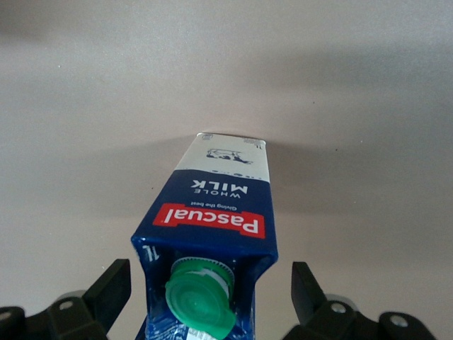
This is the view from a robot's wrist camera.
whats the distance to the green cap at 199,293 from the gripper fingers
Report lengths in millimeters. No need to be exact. 47
